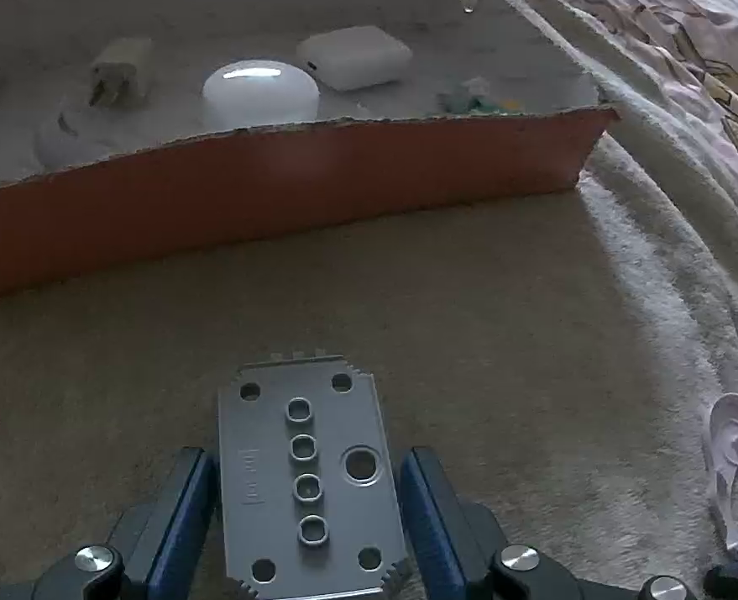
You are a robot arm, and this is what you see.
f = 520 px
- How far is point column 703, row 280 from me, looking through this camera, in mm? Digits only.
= 218
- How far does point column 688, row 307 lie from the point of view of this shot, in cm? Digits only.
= 21.7
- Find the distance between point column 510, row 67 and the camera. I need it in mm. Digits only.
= 271
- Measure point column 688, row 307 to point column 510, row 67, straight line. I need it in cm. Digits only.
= 16.3
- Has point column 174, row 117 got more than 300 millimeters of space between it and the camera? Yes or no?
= no
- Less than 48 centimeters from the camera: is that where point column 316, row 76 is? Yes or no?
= yes
